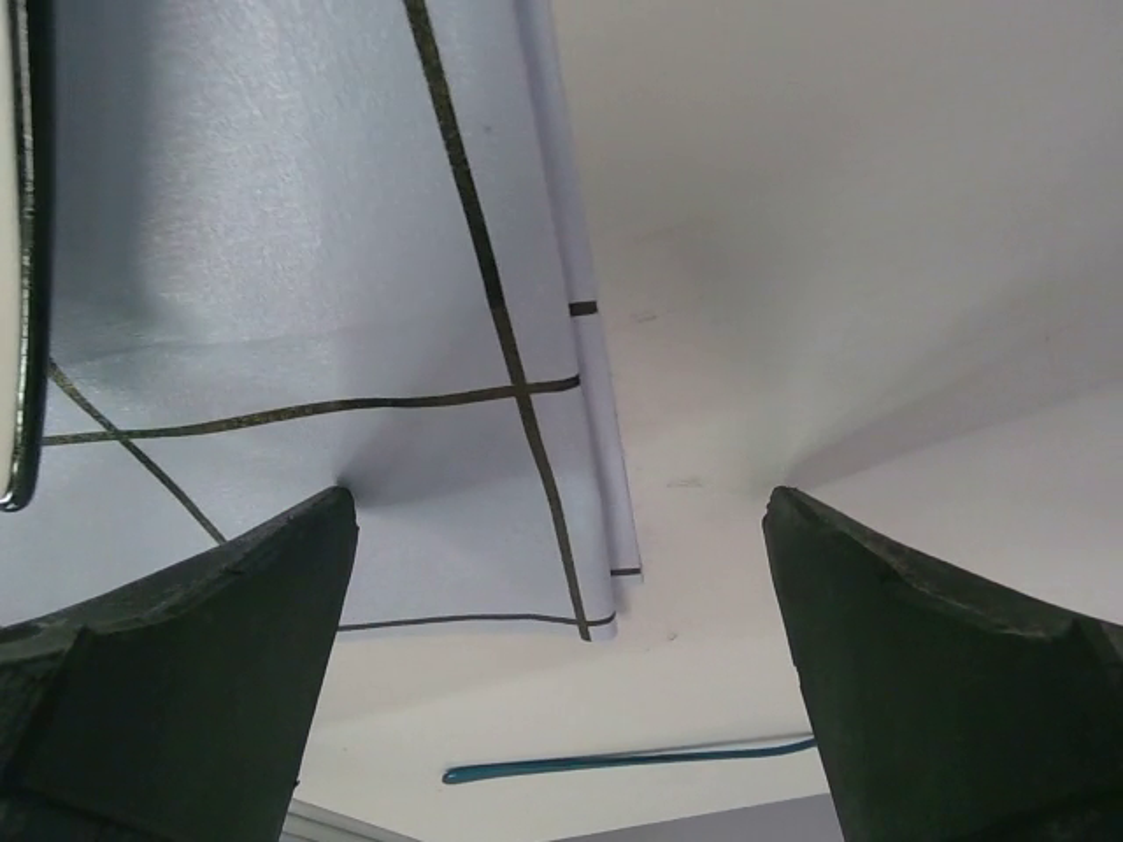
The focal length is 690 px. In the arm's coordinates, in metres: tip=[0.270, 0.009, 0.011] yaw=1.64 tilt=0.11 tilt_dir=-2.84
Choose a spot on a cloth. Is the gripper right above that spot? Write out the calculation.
Cloth: at (325, 271)
Going straight down, the gripper lands at: (558, 483)
Error right in the picture ≈ -0.038 m
Error up in the picture ≈ 0.055 m
Picture right, in the arm's axes = (cos(yaw), sin(yaw)) = (cos(1.64), sin(1.64)) = (-0.069, 0.998)
Picture up, in the arm's axes = (-sin(yaw), cos(yaw)) = (-0.998, -0.069)
Move = error right · picture right + error up · picture up = -0.038 · (-0.069, 0.998) + 0.055 · (-0.998, -0.069) = (-0.052, -0.042) m
New position = tip + move = (0.270, 0.009) + (-0.052, -0.042) = (0.218, -0.033) m
Length of the move = √((-0.052)² + (-0.042)²) = 0.067 m
Lined up (within 0.02 m)? 0.067 ≥ 0.02, so no
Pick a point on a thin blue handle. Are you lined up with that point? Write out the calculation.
Thin blue handle: at (593, 762)
Going straight down, the gripper lands at: (558, 483)
Error right in the picture ≈ 0.014 m
Error up in the picture ≈ -0.180 m
Picture right, in the arm's axes = (cos(yaw), sin(yaw)) = (cos(1.64), sin(1.64)) = (-0.069, 0.998)
Picture up, in the arm's axes = (-sin(yaw), cos(yaw)) = (-0.998, -0.069)
Move = error right · picture right + error up · picture up = 0.014 · (-0.069, 0.998) + (-0.180) · (-0.998, -0.069) = (0.179, 0.026) m
New position = tip + move = (0.270, 0.009) + (0.179, 0.026) = (0.449, 0.035) m
Length of the move = √(0.179² + 0.026²) = 0.181 m
Lined up (within 0.02 m)? 0.181 ≥ 0.02, so no
